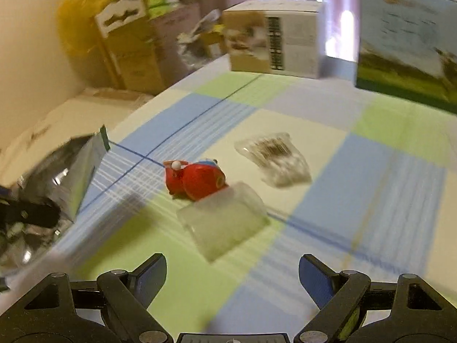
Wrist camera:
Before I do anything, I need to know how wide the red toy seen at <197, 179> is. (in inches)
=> 1.5
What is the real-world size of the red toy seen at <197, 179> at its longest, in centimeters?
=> 6.6
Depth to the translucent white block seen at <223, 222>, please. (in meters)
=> 0.269
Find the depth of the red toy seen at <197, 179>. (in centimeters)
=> 26.7
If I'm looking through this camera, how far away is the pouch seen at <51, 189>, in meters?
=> 0.196
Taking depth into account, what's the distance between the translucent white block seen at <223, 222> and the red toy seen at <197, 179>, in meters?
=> 0.049
